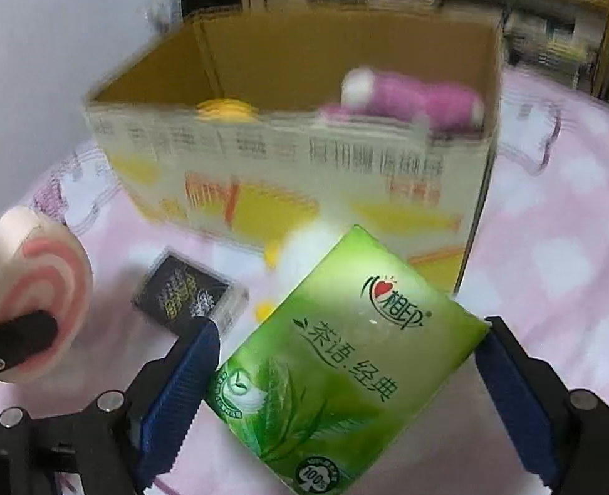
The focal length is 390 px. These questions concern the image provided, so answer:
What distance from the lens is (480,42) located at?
0.690ft

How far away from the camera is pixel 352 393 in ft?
0.32

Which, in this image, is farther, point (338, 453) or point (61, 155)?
point (61, 155)

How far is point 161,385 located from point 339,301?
5.4 cm

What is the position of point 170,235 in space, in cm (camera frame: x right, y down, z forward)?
(-10.3, -0.8, 28.5)

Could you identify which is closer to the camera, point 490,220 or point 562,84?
point 490,220

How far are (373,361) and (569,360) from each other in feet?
0.49

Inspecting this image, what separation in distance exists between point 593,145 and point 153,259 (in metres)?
0.39

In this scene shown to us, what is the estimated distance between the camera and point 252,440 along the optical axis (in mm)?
100

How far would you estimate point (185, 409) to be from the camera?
9.2 cm

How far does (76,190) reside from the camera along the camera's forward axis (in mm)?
369

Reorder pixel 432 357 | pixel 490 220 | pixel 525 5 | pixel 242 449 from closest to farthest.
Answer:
1. pixel 432 357
2. pixel 242 449
3. pixel 490 220
4. pixel 525 5

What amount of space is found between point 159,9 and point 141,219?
1.00 metres

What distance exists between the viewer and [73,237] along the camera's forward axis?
15.7 centimetres

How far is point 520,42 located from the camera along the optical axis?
794 millimetres

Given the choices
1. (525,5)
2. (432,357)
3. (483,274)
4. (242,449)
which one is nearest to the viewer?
(432,357)

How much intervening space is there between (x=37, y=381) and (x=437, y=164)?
296 millimetres

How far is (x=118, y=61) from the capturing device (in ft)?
3.37

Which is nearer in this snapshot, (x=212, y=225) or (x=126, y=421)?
(x=126, y=421)

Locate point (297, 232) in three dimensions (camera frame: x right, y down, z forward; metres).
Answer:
(-0.004, -0.008, 0.212)

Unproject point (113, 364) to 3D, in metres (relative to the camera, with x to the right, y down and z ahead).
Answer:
(-0.127, 0.078, 0.226)

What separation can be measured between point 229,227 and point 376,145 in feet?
0.42

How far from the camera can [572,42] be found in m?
0.72
